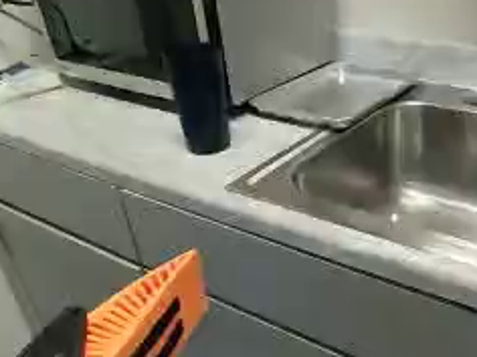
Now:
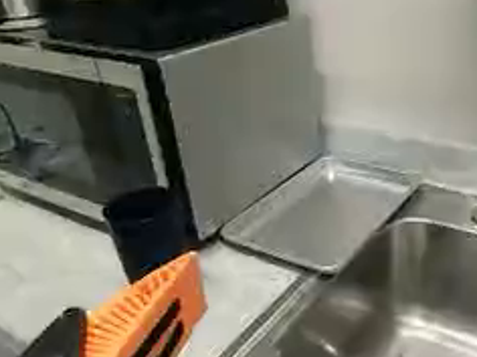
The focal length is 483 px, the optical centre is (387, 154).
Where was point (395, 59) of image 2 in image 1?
out of view
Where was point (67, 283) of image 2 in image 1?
[125, 133]
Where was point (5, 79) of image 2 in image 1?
out of view
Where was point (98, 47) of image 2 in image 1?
out of view
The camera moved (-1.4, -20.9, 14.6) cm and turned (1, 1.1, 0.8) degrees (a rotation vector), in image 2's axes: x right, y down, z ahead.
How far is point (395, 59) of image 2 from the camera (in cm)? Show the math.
Match in image 1: out of view, so can't triangulate
Estimated depth: about 93.0 cm
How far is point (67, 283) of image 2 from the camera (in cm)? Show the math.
Match in image 1: (125, 133)
Lens distortion: small
Without the rotation = (125, 133) rotated by (-1, -1.1, -0.8) degrees = (113, 145)
Shift in y = 145 - 283 = -138 px
Pixels from centre = 145 - 154 = -9 px
Depth = (focal length * move down - pixels from centre * move ahead) / shift = (483 * (-20.9) - (-9) * 14.6) / (-138) = (-10094.7 - (-131.4)) / (-138) = -9963.3 / (-138) = 72.2 cm
